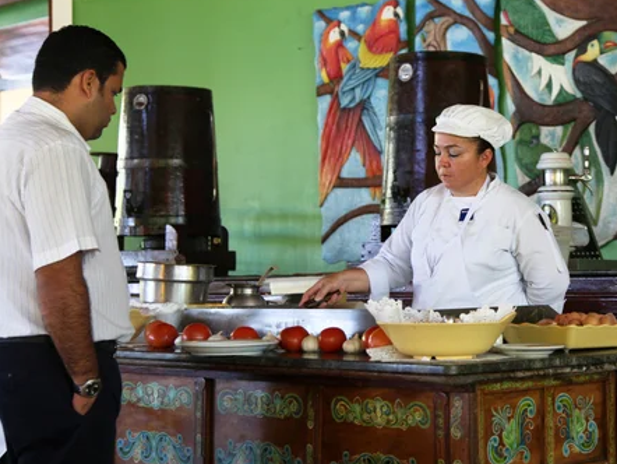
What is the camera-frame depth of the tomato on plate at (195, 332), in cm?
365.2
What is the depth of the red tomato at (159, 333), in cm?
379.5
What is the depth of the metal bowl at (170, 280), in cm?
446.1
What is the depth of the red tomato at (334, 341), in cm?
342.8
